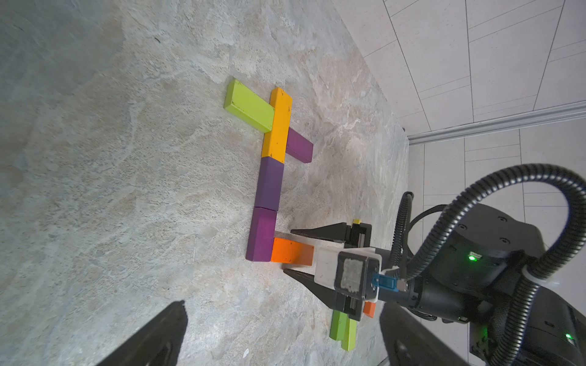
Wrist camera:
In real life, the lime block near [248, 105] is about 0.063 m long.
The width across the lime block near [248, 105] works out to 0.034 m.
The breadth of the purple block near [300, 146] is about 0.033 m.
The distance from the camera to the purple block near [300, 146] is 0.297 m.
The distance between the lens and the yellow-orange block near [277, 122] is 0.264 m.
